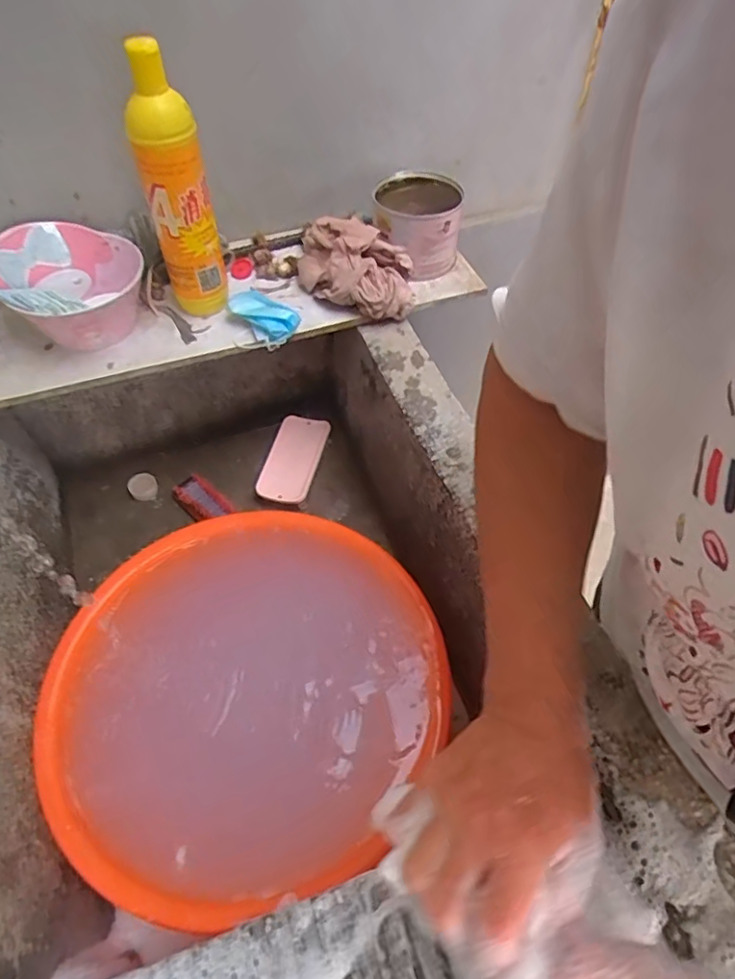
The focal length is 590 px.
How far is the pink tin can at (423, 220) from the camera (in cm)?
68.2
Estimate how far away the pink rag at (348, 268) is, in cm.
64.6
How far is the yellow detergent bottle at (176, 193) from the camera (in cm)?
56.0
